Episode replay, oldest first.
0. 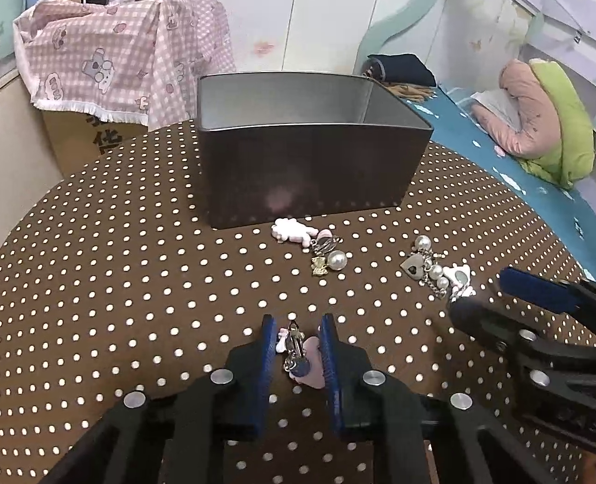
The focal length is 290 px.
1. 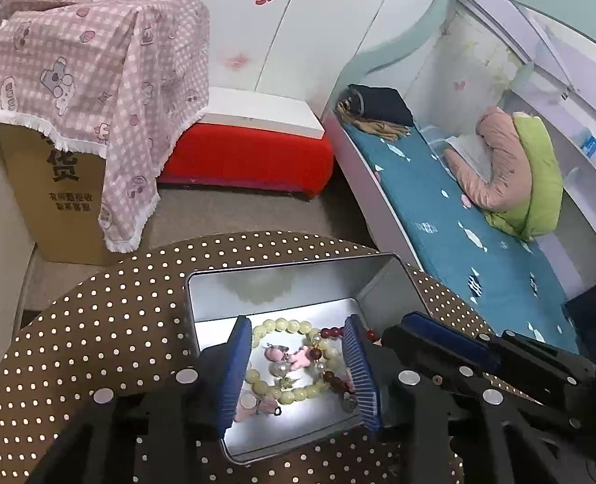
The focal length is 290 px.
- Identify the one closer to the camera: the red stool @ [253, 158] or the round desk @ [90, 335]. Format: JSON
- {"estimate": "round desk"}
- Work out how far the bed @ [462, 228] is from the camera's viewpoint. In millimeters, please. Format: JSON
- {"estimate_mm": 1013}
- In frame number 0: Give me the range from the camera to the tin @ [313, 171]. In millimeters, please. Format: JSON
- {"estimate_mm": 161}
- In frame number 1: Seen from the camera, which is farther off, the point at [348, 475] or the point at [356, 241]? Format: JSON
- {"estimate": "point at [356, 241]"}
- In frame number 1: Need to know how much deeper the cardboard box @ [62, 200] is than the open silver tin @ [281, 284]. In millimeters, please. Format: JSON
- {"estimate_mm": 449}
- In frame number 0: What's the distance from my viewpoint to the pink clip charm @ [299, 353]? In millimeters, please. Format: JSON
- {"estimate_mm": 127}
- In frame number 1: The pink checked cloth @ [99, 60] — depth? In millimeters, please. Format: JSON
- {"estimate_mm": 361}
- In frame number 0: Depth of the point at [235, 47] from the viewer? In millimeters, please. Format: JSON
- {"estimate_mm": 1151}
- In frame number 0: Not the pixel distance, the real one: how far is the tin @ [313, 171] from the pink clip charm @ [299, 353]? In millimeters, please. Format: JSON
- {"estimate_mm": 98}
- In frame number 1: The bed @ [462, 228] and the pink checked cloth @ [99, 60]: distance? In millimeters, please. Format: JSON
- {"estimate_mm": 1247}
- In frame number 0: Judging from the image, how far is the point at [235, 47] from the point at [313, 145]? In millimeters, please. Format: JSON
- {"estimate_mm": 1384}
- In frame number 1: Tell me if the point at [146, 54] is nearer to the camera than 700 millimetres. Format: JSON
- {"estimate": true}
